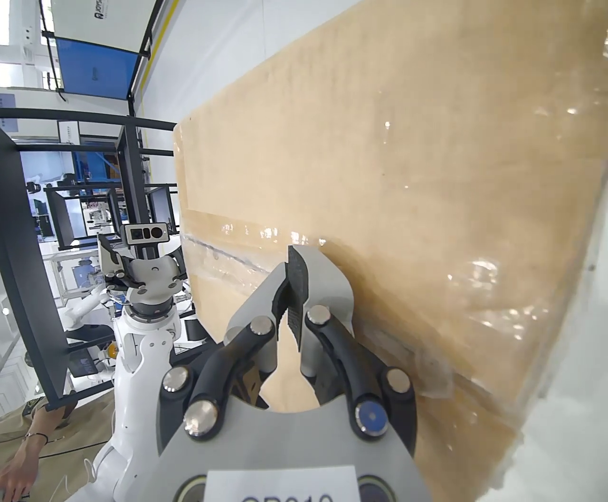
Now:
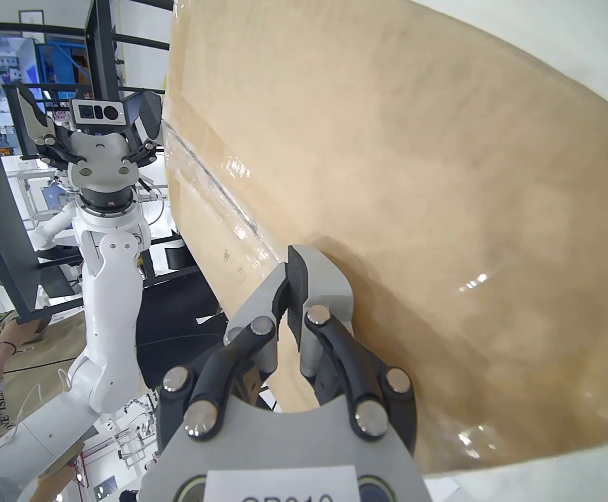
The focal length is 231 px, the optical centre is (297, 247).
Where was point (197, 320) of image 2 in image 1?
hidden
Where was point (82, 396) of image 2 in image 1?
[107, 488]
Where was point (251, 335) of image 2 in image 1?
on the gripper
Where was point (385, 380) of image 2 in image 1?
on the gripper
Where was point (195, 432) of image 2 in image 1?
on the gripper
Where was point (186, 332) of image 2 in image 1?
hidden
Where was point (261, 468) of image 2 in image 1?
on the gripper
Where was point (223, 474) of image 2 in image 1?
on the gripper
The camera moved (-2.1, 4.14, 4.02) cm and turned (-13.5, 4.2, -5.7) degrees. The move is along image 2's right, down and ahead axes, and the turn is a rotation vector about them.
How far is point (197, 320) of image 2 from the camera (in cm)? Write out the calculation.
In image 1: hidden, so can't triangulate
Depth ≈ 84.6 cm
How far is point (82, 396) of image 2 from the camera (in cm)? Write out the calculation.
In image 1: (107, 488)
Lens distortion: too large to triangulate
Depth ≈ 38.7 cm
